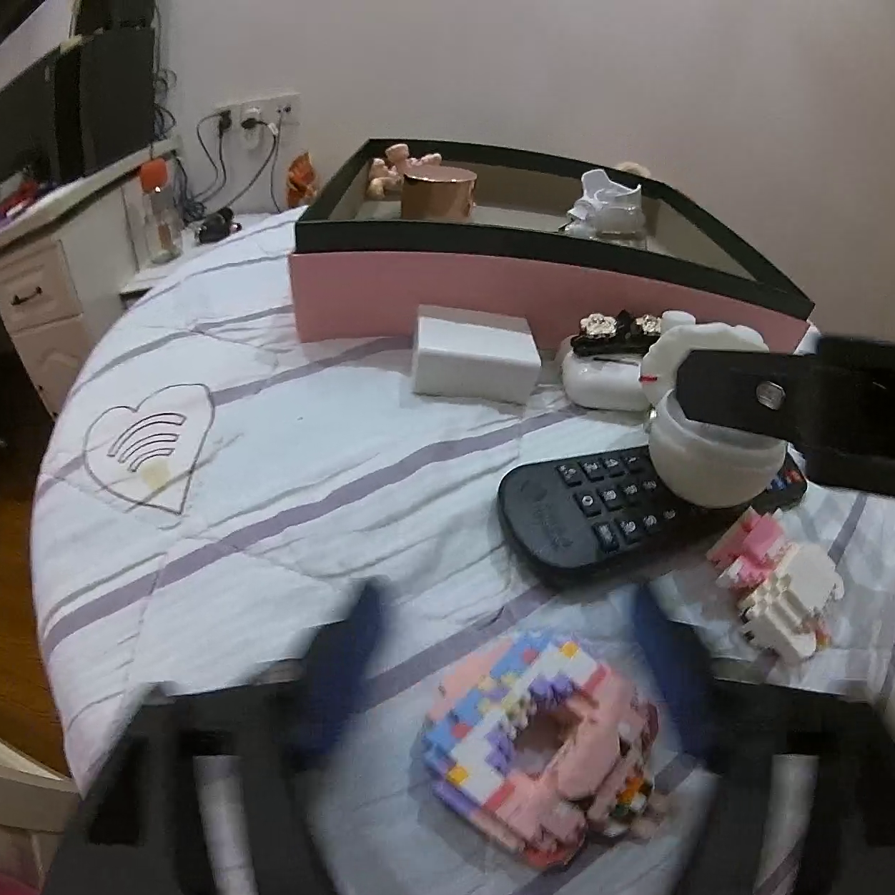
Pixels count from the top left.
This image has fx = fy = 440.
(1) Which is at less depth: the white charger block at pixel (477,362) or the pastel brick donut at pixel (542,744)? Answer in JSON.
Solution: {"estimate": "pastel brick donut"}
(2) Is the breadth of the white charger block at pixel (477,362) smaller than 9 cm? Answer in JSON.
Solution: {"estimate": true}
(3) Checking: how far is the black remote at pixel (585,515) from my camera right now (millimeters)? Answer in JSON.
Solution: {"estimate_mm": 135}
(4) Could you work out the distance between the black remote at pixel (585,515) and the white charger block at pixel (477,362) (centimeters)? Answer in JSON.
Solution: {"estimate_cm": 7.2}
